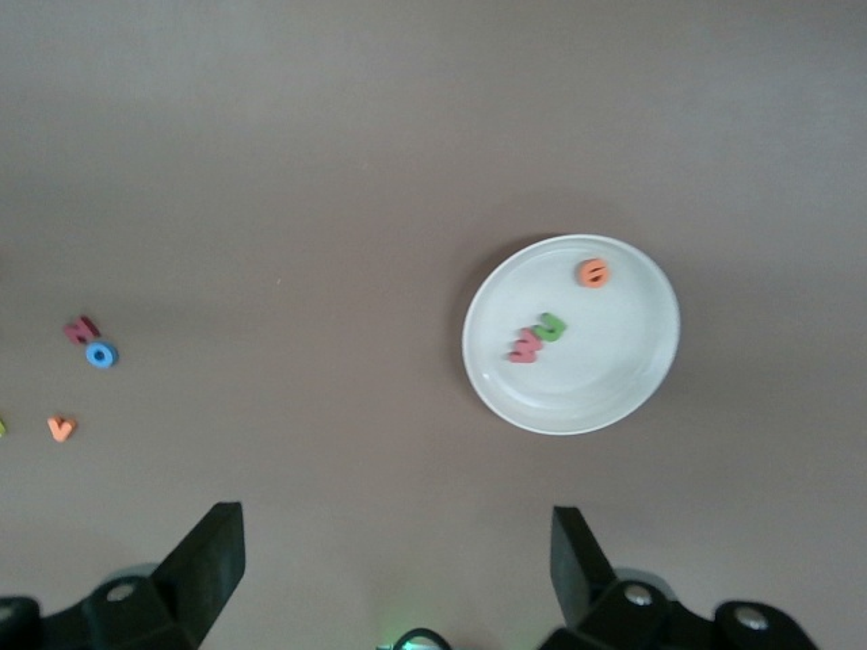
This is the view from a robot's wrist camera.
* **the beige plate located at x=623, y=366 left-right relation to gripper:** right
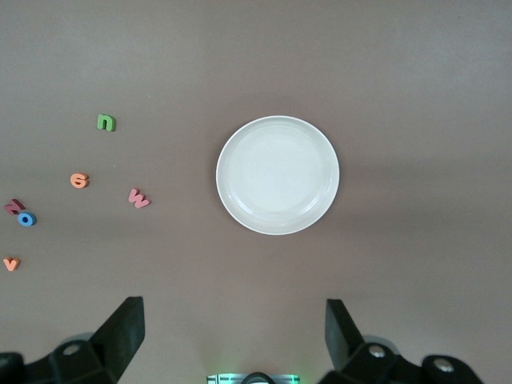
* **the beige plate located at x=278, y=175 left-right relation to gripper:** right
